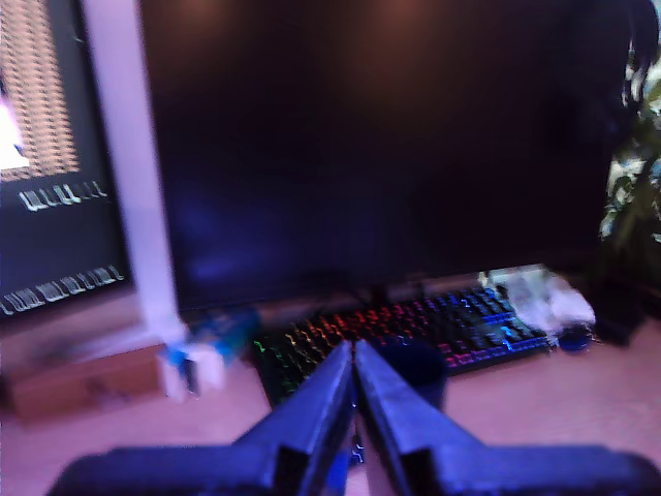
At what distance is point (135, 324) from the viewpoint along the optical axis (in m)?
0.545

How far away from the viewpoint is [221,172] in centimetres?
43.1

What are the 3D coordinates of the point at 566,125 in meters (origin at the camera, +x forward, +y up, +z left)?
(0.534, 0.144, -0.265)

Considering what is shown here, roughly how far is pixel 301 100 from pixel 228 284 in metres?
0.192

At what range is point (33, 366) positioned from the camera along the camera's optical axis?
1.555 feet

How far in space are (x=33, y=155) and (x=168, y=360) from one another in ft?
0.768

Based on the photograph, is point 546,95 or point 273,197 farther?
point 546,95

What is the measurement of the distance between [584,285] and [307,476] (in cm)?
75.4

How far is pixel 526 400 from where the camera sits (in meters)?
0.516

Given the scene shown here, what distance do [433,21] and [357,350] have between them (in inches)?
16.44

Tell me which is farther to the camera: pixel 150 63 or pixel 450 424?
pixel 150 63

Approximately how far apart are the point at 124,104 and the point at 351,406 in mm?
404

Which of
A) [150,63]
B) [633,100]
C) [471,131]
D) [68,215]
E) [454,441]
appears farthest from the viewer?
[633,100]

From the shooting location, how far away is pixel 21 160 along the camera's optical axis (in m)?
0.396

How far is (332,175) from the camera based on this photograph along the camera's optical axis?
0.465m

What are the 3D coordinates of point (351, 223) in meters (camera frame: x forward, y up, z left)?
(0.489, 0.030, -0.019)

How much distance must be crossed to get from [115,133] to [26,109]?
73mm

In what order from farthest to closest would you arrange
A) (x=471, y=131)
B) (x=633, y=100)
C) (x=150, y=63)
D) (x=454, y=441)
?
(x=633, y=100)
(x=471, y=131)
(x=150, y=63)
(x=454, y=441)

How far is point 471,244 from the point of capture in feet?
1.798

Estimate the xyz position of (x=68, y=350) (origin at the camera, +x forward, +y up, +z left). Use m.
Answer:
(0.527, -0.111, 0.298)

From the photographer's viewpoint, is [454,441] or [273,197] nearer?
[454,441]

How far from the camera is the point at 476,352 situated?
1.805 feet

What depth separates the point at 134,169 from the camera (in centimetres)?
45.9
